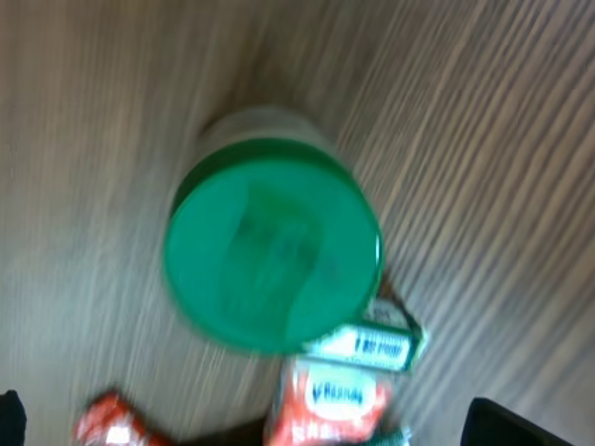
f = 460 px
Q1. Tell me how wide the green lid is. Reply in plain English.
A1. That'd be about 6.2 cm.

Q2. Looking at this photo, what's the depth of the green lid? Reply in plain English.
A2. The depth is 12.9 cm.

